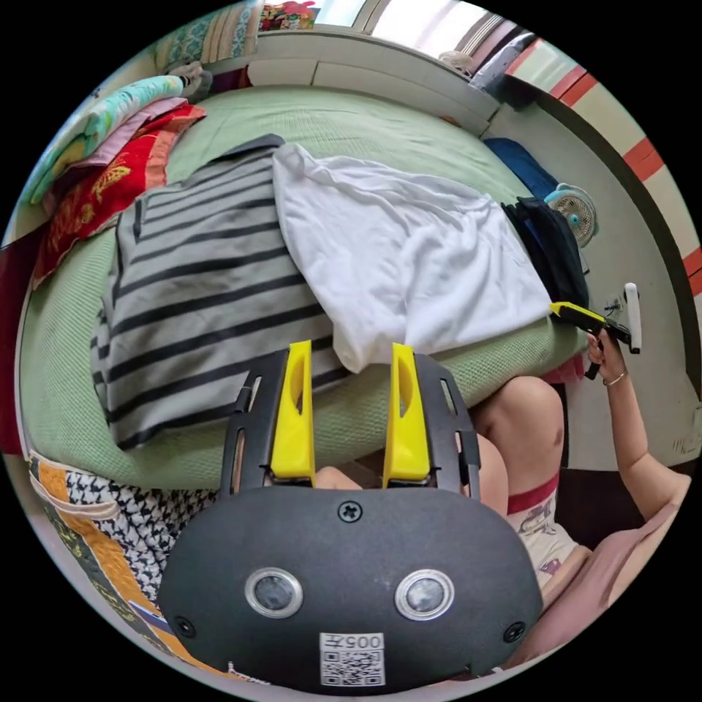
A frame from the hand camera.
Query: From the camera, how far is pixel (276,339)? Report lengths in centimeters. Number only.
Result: 23.4
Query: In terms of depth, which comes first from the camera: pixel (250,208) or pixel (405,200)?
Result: pixel (250,208)
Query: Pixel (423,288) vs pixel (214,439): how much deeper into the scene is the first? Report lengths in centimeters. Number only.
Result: 12.2
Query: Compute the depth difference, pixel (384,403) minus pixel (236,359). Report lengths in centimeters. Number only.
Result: 7.8
